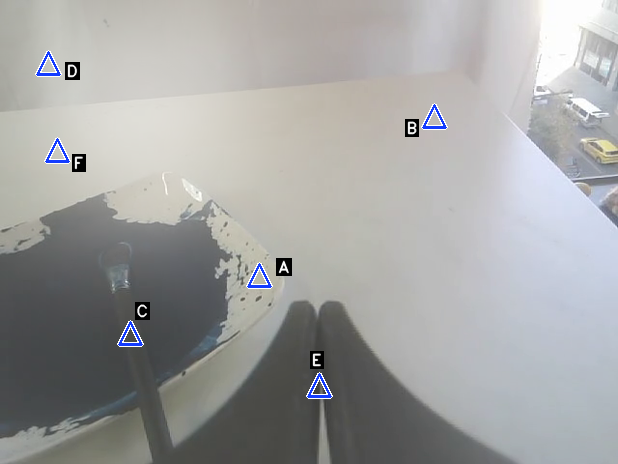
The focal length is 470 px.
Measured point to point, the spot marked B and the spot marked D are 60 cm apart.
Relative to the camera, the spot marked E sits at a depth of 10 cm.
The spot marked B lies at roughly 61 cm from the camera.
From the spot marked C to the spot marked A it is 10 cm.
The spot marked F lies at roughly 59 cm from the camera.
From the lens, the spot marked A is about 35 cm away.
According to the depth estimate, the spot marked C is 33 cm from the camera.
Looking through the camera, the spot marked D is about 75 cm away.
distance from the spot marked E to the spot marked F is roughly 58 cm
